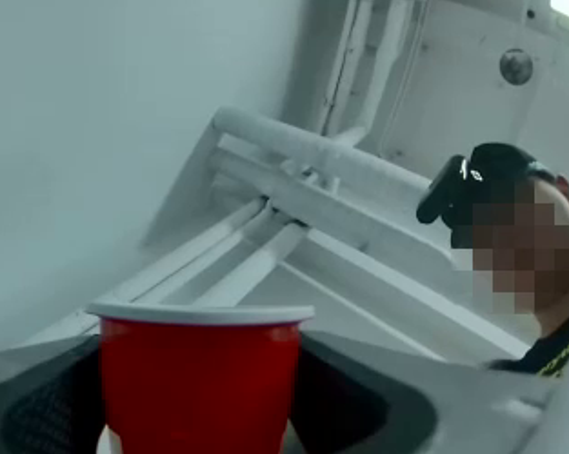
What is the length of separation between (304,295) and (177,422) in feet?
3.81

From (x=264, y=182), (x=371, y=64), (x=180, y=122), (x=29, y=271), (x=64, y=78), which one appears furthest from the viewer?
(x=371, y=64)

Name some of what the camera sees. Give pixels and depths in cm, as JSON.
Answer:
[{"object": "cup", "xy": [204, 362], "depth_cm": 5.9}]

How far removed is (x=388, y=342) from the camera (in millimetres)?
1103

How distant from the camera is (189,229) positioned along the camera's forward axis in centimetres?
130.3

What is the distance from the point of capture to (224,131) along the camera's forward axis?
1158 mm

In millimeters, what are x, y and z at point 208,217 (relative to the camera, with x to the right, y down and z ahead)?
(-400, -51, 1412)

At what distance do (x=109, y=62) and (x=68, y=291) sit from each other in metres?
0.85

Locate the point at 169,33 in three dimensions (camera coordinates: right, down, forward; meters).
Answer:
(-0.335, -0.634, 0.703)

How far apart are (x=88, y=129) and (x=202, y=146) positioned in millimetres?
570

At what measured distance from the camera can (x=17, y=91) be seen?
0.39m

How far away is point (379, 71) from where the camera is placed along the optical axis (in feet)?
4.65

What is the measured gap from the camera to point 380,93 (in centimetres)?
149.2

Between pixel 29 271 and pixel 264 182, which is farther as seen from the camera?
pixel 264 182

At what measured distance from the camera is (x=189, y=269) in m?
0.82

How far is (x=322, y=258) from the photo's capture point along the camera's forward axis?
1281 mm

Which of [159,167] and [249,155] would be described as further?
[249,155]

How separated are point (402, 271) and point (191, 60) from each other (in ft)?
3.62
